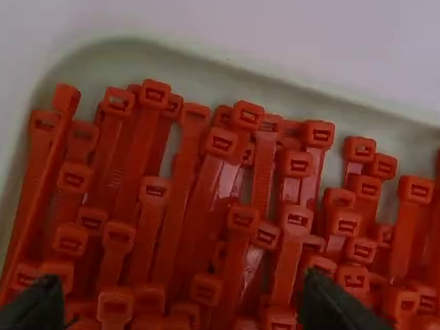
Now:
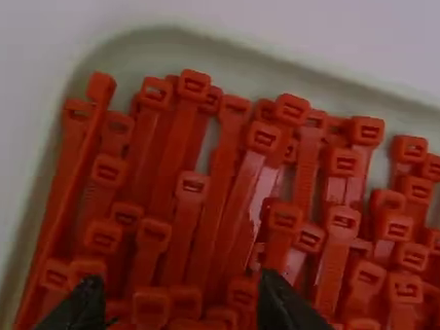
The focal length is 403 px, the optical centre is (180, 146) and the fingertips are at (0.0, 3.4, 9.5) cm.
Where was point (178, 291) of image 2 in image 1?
[143, 289]
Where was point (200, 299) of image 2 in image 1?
[164, 296]
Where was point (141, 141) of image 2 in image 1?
[105, 148]
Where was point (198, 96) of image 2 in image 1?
[159, 104]
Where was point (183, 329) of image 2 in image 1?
[146, 325]
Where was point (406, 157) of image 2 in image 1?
[356, 157]
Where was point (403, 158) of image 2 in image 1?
[353, 158]
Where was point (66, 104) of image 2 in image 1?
[33, 114]
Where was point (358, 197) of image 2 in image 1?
[312, 196]
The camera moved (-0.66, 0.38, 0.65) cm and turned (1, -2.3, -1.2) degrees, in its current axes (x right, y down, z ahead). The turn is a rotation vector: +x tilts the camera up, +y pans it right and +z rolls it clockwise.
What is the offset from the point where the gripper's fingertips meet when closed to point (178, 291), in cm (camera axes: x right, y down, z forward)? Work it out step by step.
Match in image 1: (143, 289)
Lens distortion: small
With the camera's turn undone = (143, 289) rotated by (-1, 2.3, 1.2) degrees = (156, 296)
Shift in x = 156 − 178 = -22 px
Pixels from centre = 156 − 180 = -24 px
Depth = (focal length × move right − pixels from centre × move ahead) / shift = (403 × (-0.66) − (-24) × 0.65) / (-22) = (-265.98 − (-15.6)) / (-22) = -250.38 / (-22) = 11.4 cm
Right of the camera = (x − centre x) × depth / focal length = (178 − 180) × 11.4 / 403 = -0.1 cm
Down from the camera = (y − centre y) × depth / focal length = (291 − 146) × 11.4 / 403 = 4.1 cm
From the fingertips = (right, down, depth) − fingertips = (-0.1, 4.1, 11.4) − (0.0, 3.4, 9.5) = (-0.1, 0.7, 1.9) cm
Would the fingertips close on that exact spot? maybe
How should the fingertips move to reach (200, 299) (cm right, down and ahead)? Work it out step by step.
Match in image 1: (164, 296)
Lens distortion: small
With the camera's turn undone = (164, 296) rotated by (-1, 2.3, 1.2) degrees = (177, 304)
Shift in x = 177 − 200 = -23 px
Pixels from centre = 177 − 180 = -3 px
Depth = (focal length × move right − pixels from centre × move ahead) / shift = (403 × (-0.66) − (-3) × 0.65) / (-23) = (-265.98 − (-1.95)) / (-23) = -264.03 / (-23) = 11.5 cm
Right of the camera = (x − centre x) × depth / focal length = (200 − 180) × 11.5 / 403 = 0.6 cm
Down from the camera = (y − centre y) × depth / focal length = (299 − 146) × 11.5 / 403 = 4.4 cm
From the fingertips = (right, down, depth) − fingertips = (0.6, 4.4, 11.5) − (0.0, 3.4, 9.5) = (0.6, 1.0, 2.0) cm
Would the fingertips close on that exact spot? maybe
